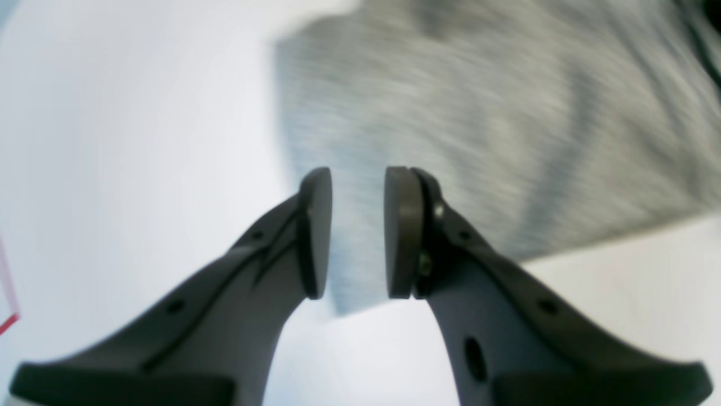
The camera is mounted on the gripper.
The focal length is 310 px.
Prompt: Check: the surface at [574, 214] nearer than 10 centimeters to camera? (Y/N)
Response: N

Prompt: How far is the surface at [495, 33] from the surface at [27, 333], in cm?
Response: 51.3 centimeters

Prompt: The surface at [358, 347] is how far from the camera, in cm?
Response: 21.6 centimeters

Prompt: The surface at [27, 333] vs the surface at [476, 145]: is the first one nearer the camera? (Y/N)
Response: N

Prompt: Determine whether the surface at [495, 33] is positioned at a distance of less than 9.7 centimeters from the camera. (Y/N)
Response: N

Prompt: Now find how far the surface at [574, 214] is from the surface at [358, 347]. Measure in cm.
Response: 16.2 centimeters

